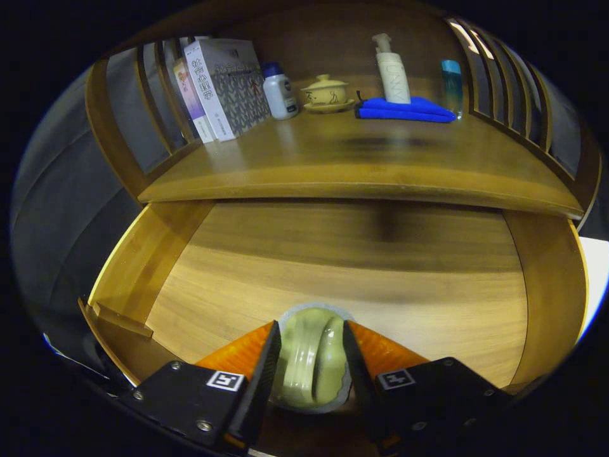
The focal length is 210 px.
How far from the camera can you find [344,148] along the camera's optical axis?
173 mm

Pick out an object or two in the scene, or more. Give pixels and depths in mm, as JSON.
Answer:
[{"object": "open drawer", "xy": [342, 280], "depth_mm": 203}, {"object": "pale green ceramic saucer", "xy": [314, 362], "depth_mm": 103}]

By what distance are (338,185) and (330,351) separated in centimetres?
12.7

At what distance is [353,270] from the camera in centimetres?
20.8

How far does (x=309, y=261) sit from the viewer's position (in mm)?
230

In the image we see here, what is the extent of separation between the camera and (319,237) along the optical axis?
0.253 metres

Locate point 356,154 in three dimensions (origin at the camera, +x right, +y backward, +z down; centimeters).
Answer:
(4.3, -16.0, -7.1)

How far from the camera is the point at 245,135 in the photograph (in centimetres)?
28.2

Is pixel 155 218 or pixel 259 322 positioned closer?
pixel 259 322

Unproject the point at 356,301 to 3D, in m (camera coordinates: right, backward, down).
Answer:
(0.049, -0.181, 0.079)

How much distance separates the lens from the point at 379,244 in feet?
0.741

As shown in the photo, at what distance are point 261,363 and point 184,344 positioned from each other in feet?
0.556

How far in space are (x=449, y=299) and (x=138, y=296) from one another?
375mm

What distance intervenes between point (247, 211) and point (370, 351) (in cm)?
28.8

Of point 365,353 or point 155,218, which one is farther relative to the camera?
point 155,218

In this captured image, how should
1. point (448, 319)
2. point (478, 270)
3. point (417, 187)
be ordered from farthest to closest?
point (478, 270), point (448, 319), point (417, 187)

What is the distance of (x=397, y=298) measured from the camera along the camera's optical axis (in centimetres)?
17.2

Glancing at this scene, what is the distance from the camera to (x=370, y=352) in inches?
3.36
